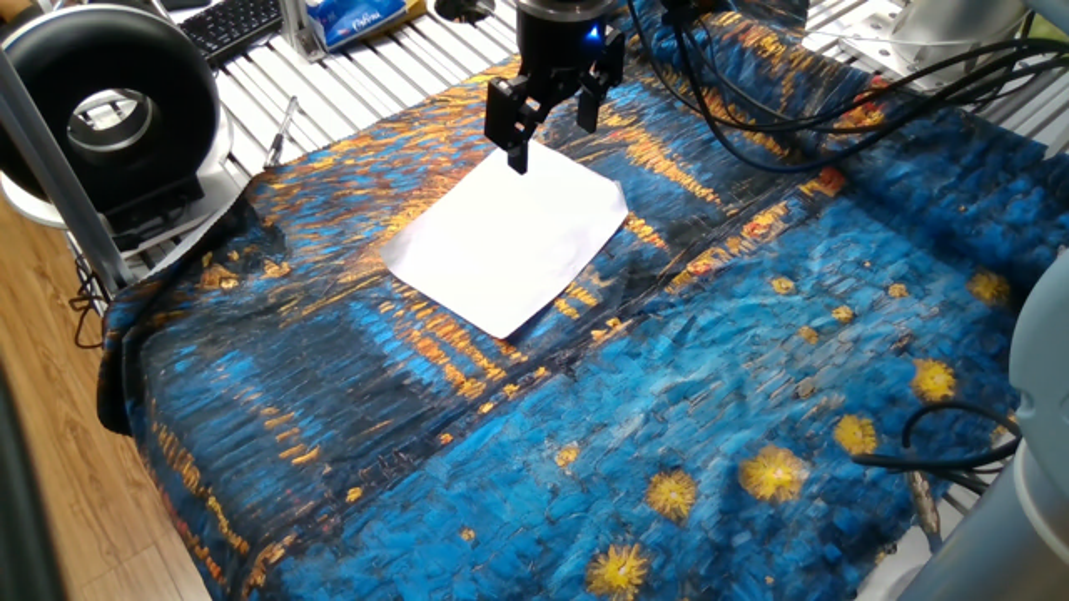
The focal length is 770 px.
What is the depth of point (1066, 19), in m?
0.350
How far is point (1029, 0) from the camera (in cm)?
36.5
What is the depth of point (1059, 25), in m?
0.360
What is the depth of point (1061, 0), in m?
0.346
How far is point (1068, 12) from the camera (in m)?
0.347
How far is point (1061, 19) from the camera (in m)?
0.353
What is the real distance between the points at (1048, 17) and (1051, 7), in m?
0.011
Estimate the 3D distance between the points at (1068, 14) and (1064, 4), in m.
0.005
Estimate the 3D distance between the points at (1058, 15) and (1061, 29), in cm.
1.0
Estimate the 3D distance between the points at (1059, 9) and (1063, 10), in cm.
0.2
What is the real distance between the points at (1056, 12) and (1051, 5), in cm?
0.4
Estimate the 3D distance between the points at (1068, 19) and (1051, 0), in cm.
1.1
